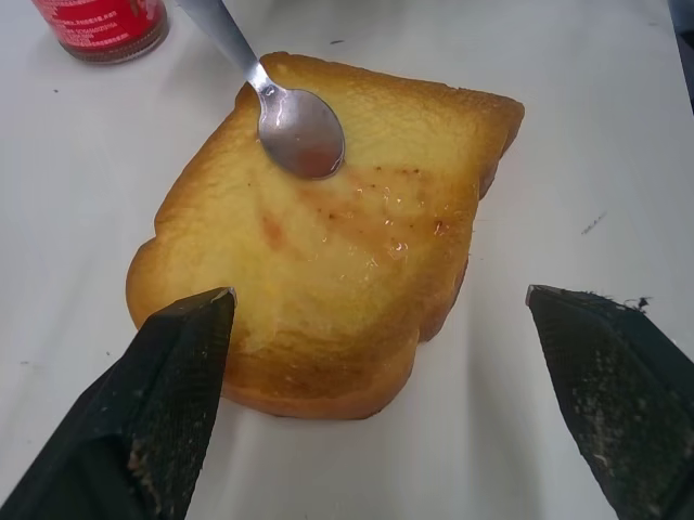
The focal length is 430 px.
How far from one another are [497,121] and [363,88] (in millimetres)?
54

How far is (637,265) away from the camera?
15.3 cm

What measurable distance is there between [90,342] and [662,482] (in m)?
0.17

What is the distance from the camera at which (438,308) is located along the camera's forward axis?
4.91 inches

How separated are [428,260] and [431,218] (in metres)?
0.02

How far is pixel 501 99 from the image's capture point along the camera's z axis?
0.537 feet

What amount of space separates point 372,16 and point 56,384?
0.23m

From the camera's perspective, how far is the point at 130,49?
223 mm

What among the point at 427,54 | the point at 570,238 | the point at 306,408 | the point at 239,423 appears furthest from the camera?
the point at 427,54

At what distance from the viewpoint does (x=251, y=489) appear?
4.92 inches

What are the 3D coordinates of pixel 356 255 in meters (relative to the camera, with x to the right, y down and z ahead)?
(0.003, -0.002, 0.132)

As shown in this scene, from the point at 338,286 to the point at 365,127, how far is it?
0.07 m

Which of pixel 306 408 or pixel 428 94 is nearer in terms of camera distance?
pixel 306 408

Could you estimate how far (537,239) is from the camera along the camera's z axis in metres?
0.16

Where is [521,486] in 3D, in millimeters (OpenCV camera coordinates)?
(50, 64, 120)

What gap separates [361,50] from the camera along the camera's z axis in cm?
22.6

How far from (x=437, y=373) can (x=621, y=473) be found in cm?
7.1

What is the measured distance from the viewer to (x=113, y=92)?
0.22 metres

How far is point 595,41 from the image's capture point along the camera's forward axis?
0.22 meters

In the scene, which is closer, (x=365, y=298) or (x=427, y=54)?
(x=365, y=298)

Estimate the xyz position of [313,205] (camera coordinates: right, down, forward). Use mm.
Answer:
(-11, -19, 144)

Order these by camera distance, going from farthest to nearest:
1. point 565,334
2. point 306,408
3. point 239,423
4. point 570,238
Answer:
point 570,238
point 239,423
point 306,408
point 565,334

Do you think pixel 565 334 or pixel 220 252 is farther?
pixel 220 252
